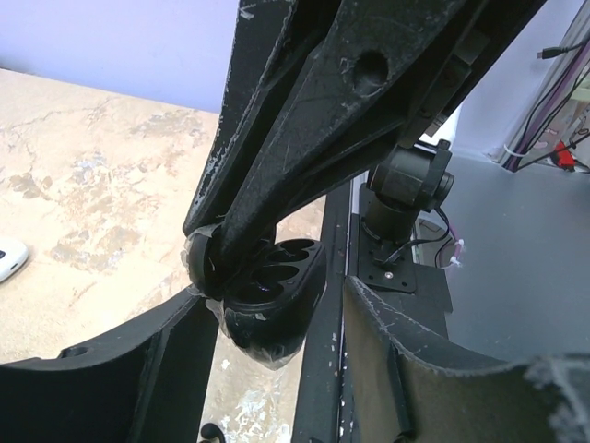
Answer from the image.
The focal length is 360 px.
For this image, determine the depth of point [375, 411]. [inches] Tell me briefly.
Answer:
3.4 in.
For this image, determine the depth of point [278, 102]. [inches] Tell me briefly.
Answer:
3.8 in.
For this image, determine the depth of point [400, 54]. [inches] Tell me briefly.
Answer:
2.8 in.
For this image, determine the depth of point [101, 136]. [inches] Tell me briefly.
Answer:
22.2 in.
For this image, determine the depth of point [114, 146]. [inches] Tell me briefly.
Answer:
21.7 in.
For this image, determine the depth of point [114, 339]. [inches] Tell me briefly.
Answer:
3.2 in.
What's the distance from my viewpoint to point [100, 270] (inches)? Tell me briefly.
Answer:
It's roughly 15.2 in from the lens.
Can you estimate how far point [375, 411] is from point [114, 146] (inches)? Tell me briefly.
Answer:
~22.8 in
